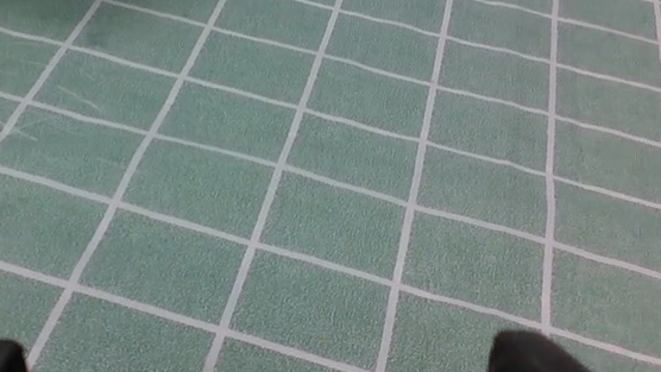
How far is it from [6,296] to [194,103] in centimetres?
11.7

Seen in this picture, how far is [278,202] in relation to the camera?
1.208ft

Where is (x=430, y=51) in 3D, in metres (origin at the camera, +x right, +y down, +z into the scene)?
(0.043, -0.057, 0.462)

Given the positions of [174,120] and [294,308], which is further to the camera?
[174,120]

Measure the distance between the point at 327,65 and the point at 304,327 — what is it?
0.471 feet

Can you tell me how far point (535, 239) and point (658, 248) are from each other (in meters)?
0.044

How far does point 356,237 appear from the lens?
362mm

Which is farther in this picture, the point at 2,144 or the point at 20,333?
the point at 2,144

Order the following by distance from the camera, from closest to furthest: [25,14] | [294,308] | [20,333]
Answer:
[20,333] → [294,308] → [25,14]

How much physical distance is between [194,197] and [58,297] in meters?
0.063

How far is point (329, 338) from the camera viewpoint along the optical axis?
327 millimetres

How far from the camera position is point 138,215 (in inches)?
13.77

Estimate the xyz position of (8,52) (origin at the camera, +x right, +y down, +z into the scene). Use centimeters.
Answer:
(-12.3, -5.1, 40.2)

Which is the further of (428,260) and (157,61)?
(157,61)

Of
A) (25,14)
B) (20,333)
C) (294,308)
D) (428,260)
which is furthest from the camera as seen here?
(25,14)

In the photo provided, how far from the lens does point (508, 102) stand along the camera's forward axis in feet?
1.448

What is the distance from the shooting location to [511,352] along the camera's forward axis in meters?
0.114

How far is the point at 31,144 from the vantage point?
366 mm

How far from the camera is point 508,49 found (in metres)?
0.475

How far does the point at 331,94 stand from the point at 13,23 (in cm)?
12.9

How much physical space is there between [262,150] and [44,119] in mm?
79

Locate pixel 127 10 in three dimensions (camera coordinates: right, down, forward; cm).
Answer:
(-8.4, -7.3, 44.1)

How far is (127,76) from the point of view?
40.6 cm
